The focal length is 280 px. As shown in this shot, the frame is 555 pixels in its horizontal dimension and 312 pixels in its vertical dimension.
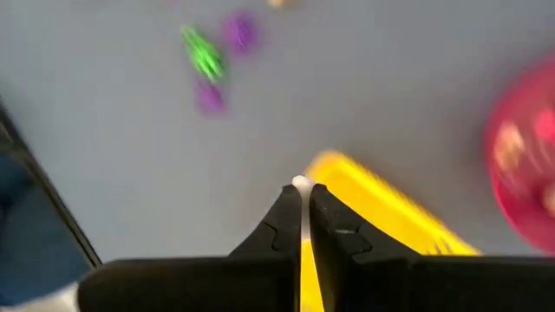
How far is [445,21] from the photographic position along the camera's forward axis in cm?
16.0

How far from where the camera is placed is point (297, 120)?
203mm

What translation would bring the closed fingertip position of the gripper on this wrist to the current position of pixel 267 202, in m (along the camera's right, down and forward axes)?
(-0.019, 0.020, 0.121)

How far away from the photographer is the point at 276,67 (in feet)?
0.643

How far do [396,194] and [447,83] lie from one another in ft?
0.255

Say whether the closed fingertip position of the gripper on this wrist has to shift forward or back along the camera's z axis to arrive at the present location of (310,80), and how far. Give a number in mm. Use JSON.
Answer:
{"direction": "forward", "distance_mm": 83}

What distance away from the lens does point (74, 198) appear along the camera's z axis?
11.89 inches

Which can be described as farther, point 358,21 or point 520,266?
point 358,21

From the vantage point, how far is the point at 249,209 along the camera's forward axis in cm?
23.7

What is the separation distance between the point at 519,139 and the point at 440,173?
45mm

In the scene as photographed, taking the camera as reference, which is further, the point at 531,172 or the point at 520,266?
the point at 531,172

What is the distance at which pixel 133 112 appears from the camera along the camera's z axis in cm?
24.3

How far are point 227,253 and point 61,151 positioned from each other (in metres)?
0.200

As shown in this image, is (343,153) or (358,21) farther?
(343,153)

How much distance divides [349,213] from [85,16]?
0.868ft

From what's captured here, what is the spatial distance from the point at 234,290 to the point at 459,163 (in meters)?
0.189

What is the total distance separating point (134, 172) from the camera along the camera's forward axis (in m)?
0.264

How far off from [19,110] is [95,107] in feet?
0.334

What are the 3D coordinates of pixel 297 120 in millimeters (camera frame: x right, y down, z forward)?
(14, -24, 203)

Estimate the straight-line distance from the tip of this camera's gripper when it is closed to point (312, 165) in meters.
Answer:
0.102

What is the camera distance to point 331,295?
78mm

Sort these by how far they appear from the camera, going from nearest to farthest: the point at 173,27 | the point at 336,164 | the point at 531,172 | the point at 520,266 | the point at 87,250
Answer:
1. the point at 520,266
2. the point at 336,164
3. the point at 531,172
4. the point at 173,27
5. the point at 87,250

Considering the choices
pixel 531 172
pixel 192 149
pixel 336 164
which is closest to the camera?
pixel 336 164

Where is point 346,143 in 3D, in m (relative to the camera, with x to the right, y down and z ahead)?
(0.047, -0.008, 0.198)

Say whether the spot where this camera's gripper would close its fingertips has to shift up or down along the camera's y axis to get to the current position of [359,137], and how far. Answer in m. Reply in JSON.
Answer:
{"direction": "up", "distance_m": 0.030}

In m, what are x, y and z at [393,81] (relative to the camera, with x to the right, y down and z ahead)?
(0.072, -0.046, 0.177)

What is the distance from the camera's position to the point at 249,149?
0.725ft
